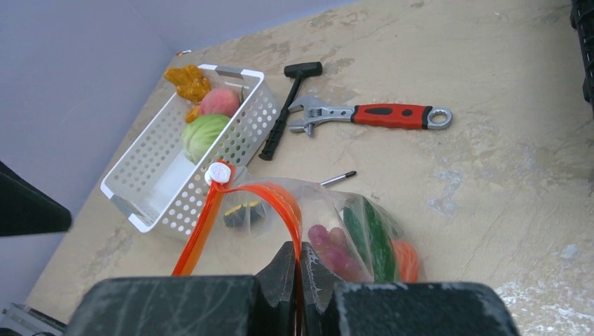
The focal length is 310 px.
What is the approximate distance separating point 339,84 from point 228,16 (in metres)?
0.430

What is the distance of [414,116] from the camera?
39.7 centimetres

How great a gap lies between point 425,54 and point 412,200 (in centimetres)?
24.7

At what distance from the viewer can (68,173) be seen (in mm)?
693

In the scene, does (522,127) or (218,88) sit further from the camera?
(218,88)

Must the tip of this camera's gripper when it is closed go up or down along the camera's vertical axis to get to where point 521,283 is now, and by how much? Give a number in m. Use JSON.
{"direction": "down", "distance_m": 0.065}

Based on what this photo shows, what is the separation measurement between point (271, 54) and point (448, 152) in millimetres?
453

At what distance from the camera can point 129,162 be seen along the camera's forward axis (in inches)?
21.86

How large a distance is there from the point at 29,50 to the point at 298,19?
1.895ft

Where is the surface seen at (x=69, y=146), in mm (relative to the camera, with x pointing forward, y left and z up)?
(695, 538, 58)

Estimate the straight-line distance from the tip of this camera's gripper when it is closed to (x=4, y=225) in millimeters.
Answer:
193

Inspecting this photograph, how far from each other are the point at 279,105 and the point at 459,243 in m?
0.373

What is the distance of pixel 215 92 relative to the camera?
537 millimetres

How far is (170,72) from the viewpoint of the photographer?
22.00 inches

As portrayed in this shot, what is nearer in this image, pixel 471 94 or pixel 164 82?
pixel 471 94

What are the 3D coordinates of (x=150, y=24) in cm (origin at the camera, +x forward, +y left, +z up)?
(85.7, 43.3, 41.9)

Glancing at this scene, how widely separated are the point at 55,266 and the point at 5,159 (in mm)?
237

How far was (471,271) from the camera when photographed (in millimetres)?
292

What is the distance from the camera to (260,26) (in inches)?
29.74

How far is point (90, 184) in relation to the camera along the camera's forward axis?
732mm

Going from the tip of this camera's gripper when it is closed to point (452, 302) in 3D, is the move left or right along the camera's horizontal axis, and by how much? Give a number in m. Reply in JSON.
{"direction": "right", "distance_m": 0.018}

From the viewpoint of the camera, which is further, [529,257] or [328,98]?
[328,98]

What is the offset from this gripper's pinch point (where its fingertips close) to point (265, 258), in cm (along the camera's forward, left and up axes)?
(25.7, 4.6, -7.9)

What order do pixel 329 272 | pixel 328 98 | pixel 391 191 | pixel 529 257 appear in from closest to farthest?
pixel 329 272, pixel 529 257, pixel 391 191, pixel 328 98

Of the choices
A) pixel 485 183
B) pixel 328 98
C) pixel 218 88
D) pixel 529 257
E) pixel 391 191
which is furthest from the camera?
pixel 218 88

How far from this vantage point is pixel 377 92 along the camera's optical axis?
0.466 m

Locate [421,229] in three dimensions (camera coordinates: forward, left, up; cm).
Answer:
(33.3, -13.1, -6.4)
